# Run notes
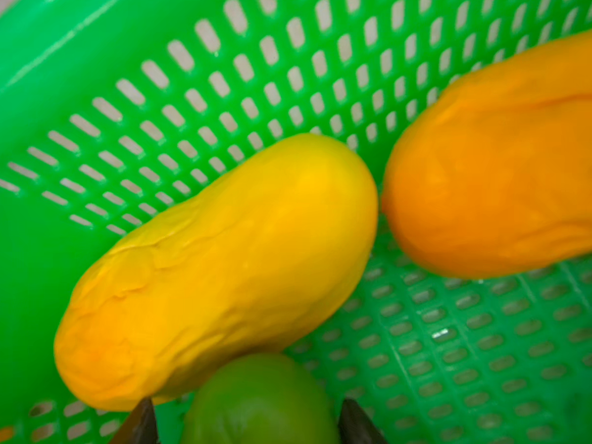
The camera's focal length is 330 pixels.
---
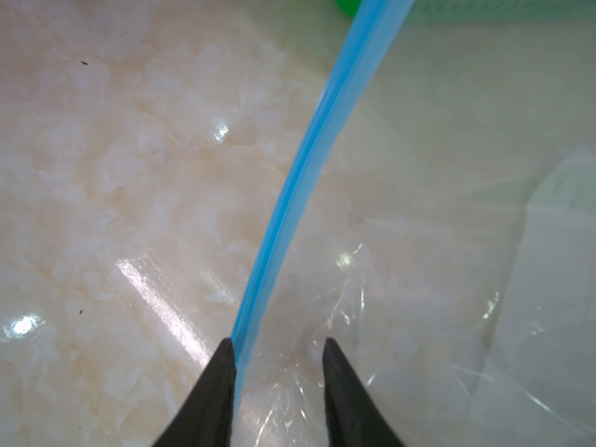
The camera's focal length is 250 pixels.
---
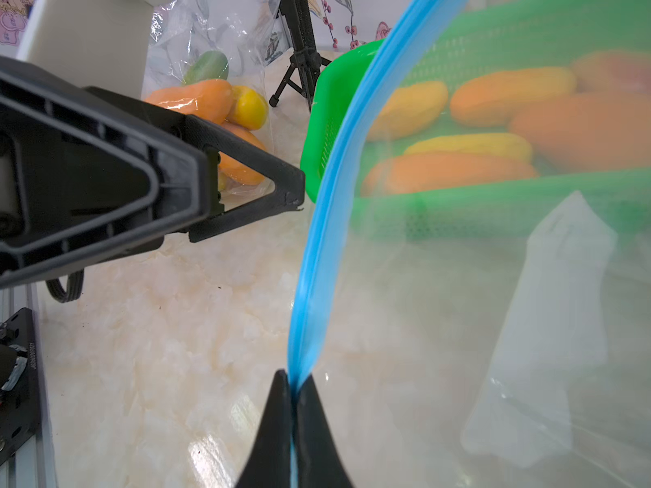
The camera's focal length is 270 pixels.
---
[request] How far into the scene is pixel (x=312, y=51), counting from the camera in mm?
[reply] Roughly 424 millimetres.
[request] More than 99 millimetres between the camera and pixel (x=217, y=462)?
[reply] yes
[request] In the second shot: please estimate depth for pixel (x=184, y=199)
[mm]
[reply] Its depth is about 144 millimetres.
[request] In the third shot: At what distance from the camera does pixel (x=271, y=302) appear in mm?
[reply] It's roughly 295 millimetres from the lens.
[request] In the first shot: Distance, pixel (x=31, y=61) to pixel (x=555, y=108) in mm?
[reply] They're about 116 millimetres apart.
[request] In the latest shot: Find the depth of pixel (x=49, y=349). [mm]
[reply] I'd say 330 millimetres.
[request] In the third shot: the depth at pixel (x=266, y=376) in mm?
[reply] 255 millimetres.
